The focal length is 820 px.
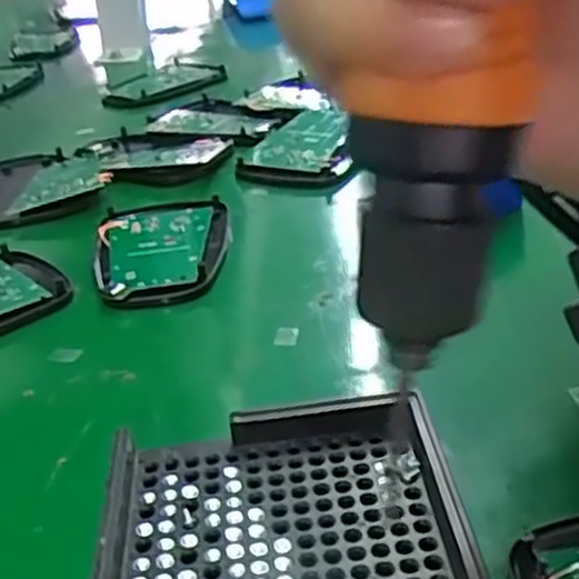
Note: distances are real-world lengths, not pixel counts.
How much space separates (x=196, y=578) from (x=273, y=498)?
0.032 meters

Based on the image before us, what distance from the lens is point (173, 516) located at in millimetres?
220

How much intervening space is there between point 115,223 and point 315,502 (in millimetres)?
231

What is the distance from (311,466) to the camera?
232mm

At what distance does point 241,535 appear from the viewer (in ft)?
0.696

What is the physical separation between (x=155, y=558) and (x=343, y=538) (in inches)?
1.90

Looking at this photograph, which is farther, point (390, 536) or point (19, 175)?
point (19, 175)

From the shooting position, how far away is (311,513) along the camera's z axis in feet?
0.710

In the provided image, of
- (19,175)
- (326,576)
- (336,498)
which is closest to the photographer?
(326,576)

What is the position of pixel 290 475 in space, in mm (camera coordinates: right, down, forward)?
(0, 52, 230)

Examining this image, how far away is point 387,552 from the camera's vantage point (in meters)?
0.203

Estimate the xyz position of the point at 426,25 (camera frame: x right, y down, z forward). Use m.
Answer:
(0.021, -0.041, 0.129)

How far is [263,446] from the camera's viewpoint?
0.791 ft

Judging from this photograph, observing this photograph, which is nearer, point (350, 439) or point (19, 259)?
point (350, 439)

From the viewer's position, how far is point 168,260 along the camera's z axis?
374mm

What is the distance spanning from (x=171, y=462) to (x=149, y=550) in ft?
0.106

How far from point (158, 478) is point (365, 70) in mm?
142

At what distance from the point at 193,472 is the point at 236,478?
0.042 ft

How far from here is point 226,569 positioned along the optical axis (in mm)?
203

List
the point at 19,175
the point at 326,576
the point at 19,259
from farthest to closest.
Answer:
the point at 19,175, the point at 19,259, the point at 326,576

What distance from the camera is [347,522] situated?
0.213 meters

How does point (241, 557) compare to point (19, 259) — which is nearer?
point (241, 557)

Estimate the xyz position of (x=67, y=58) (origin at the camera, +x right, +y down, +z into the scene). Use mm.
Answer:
(-216, -224, 804)
